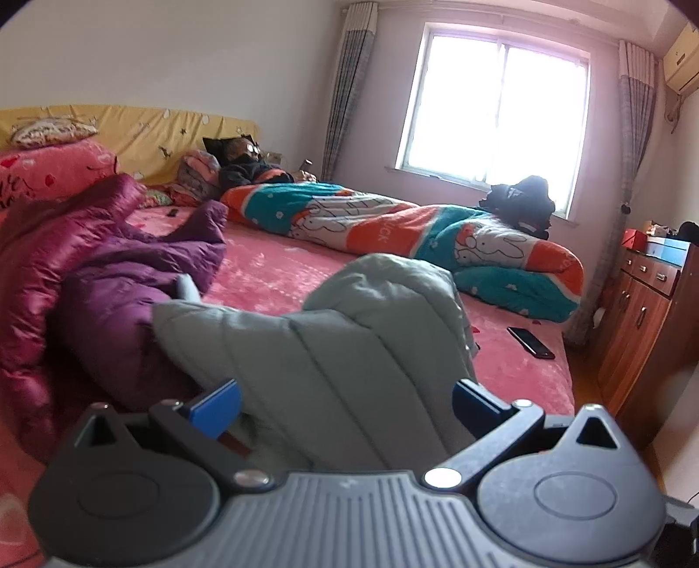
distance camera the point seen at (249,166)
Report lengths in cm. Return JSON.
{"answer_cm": 145.0}

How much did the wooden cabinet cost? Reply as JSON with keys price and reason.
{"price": null, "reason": "can't tell the price from a photo"}

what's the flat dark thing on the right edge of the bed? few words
a smartphone

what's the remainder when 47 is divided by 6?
The remainder is 5, since 6 times 7 is 42.

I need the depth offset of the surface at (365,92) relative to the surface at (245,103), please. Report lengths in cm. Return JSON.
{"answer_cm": 59.2}

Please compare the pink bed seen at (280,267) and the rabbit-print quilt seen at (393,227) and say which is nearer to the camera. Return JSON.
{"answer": "pink bed"}

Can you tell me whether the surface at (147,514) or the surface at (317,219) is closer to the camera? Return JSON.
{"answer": "surface at (147,514)"}

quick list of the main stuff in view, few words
bed, folded quilt, jackets, pillows, phone, window, curtains, wooden cabinet

